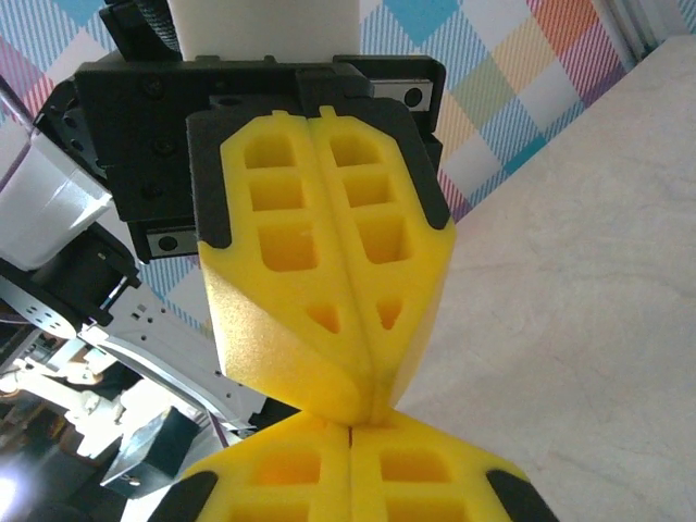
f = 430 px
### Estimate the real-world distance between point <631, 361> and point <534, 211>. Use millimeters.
About 283mm

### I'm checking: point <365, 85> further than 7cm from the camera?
Yes

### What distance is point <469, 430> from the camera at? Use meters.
About 0.449m

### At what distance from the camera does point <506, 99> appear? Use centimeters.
About 73.1cm

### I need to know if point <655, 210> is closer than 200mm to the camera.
No

